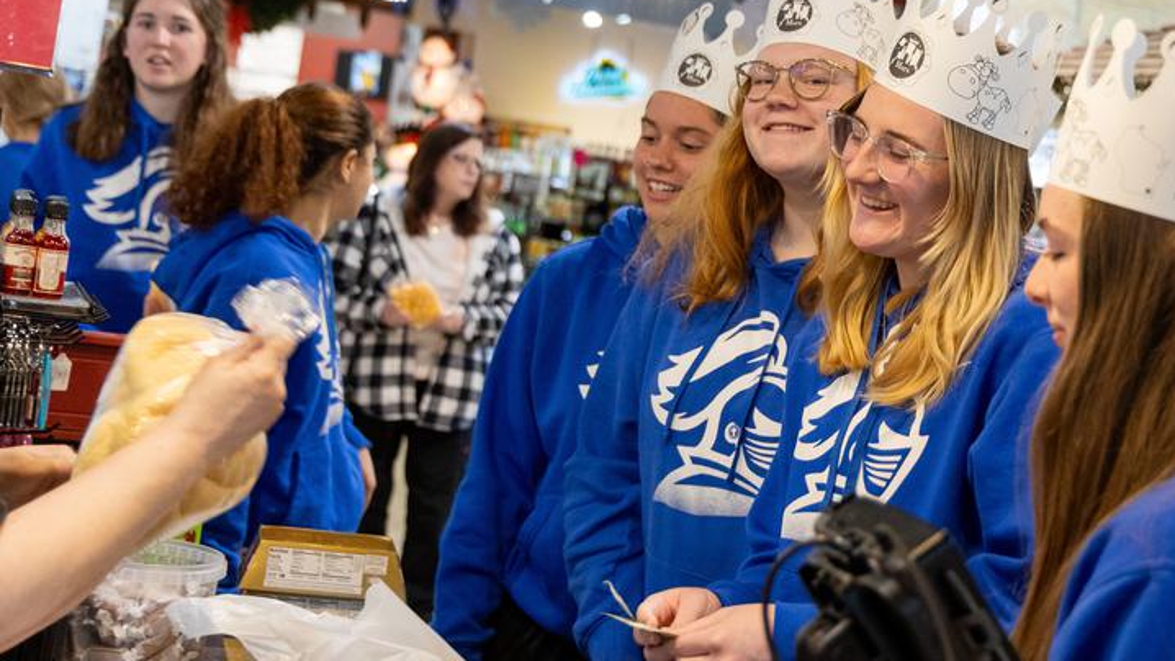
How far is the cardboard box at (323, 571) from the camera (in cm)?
248.8
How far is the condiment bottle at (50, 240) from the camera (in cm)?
235.9
